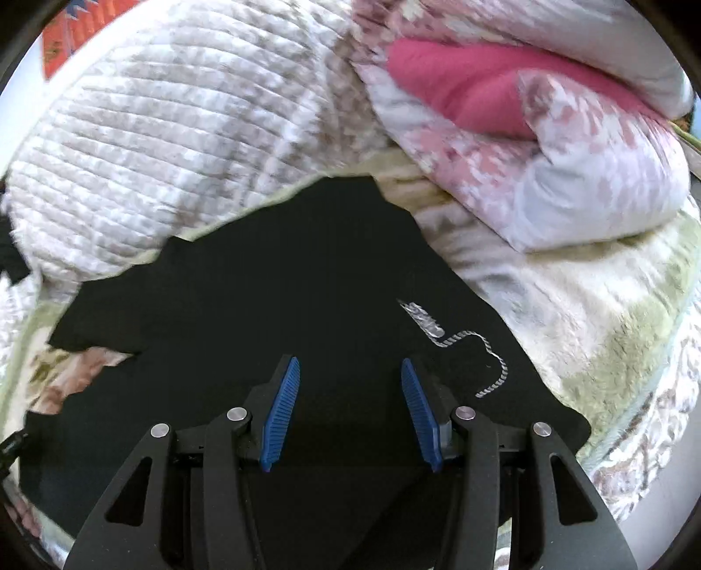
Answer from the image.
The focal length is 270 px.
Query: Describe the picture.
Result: A gripper with two blue-padded fingers is over a black garment with a light cord, spread out on a bed with floral and quilted bedding.
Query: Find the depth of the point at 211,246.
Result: Seen from the camera, the point at 211,246 lies at a depth of 286 millimeters.
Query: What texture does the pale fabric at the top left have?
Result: It has a quilted texture with rows of stitched ridges.
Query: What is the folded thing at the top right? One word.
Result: Bedding
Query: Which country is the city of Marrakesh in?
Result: Marrakesh is in Morocco.
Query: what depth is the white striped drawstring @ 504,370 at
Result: The z-distance from the camera to the white striped drawstring @ 504,370 is 111 millimeters.
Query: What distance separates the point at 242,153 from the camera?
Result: The point at 242,153 lies at roughly 382 millimeters from the camera.
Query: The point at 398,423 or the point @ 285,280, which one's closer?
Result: Between the point @ 285,280 and the point at 398,423, the lens is nearest to the point at 398,423.
